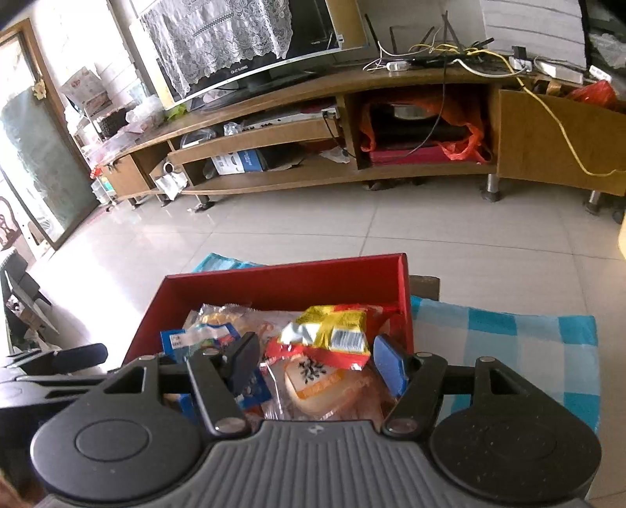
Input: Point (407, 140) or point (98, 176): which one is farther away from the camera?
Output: point (98, 176)
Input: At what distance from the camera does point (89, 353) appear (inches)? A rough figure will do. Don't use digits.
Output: seven inches
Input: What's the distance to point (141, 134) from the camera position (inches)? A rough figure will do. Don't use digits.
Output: forty-three inches
